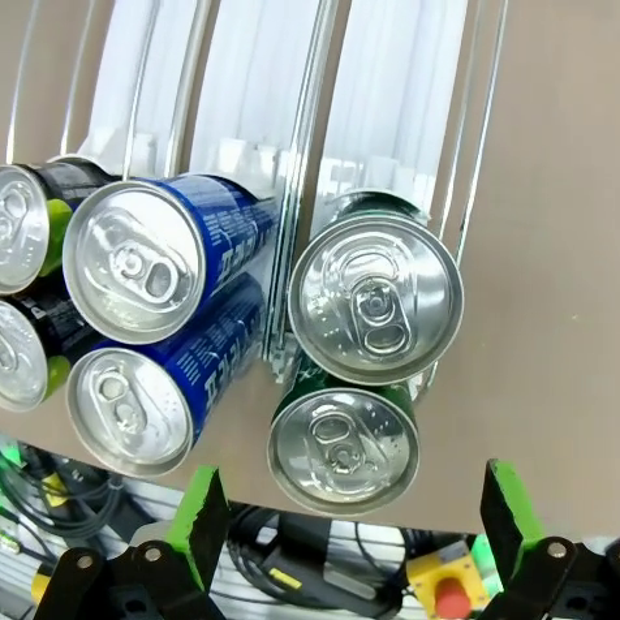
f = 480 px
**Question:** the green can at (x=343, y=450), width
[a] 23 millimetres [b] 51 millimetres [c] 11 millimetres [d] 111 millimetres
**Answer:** b

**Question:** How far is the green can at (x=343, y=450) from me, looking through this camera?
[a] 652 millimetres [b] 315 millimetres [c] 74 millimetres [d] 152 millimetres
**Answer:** d

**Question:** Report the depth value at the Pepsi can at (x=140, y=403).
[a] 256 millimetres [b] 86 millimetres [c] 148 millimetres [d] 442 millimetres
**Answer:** c

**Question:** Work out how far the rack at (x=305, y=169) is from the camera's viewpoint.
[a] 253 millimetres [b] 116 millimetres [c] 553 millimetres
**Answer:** a

